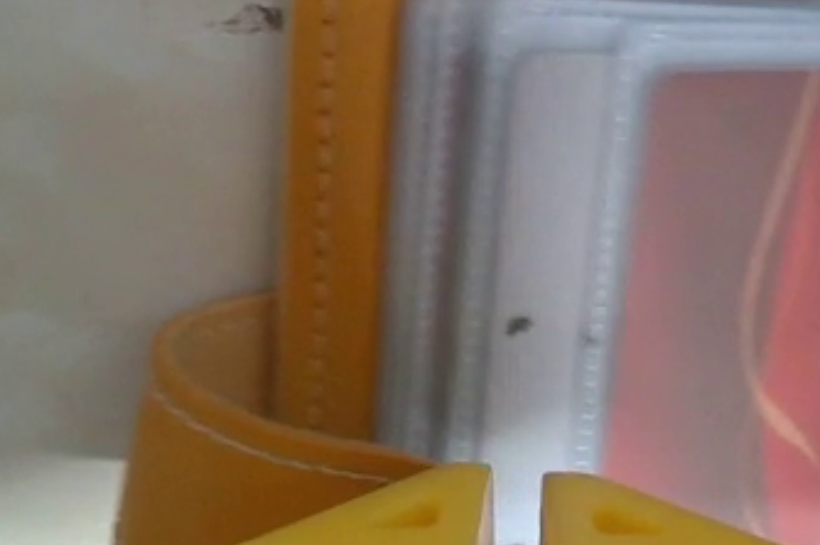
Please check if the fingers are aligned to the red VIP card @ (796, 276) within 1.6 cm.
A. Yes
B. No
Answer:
B.
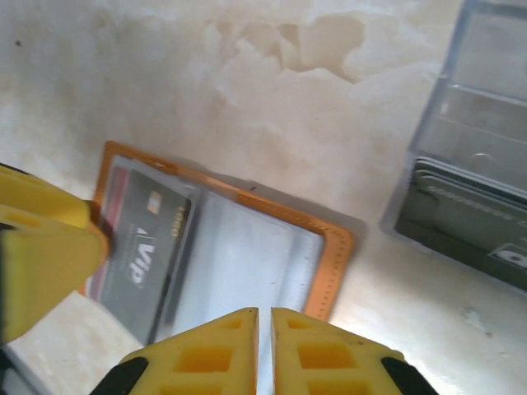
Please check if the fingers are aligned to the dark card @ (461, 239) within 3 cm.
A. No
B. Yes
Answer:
A.
